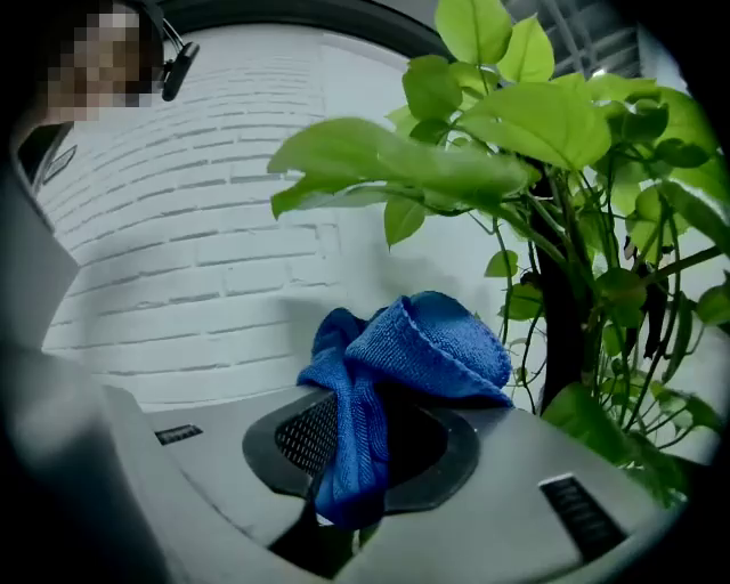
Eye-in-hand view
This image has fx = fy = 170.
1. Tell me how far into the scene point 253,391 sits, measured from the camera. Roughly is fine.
Around 11 in.
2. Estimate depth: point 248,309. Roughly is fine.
Around 12 in.
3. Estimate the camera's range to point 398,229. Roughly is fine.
Around 12 in.
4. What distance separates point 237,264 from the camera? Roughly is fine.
Around 12 in.
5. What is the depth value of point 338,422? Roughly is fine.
Around 3 in.
